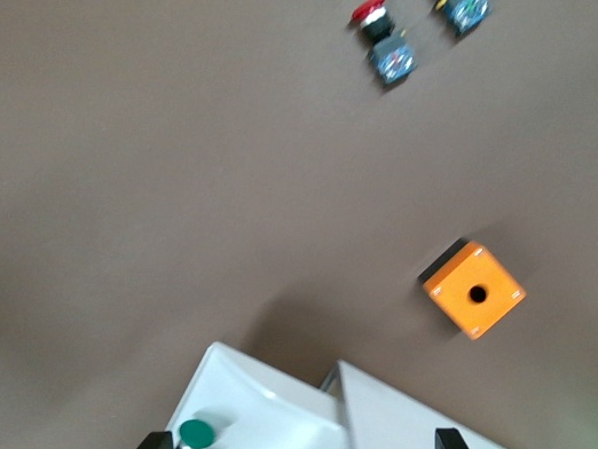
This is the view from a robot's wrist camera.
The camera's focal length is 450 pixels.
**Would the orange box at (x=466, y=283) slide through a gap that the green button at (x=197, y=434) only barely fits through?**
No

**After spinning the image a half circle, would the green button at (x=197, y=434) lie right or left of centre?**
Right

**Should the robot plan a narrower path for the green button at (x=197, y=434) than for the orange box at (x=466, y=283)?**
Yes

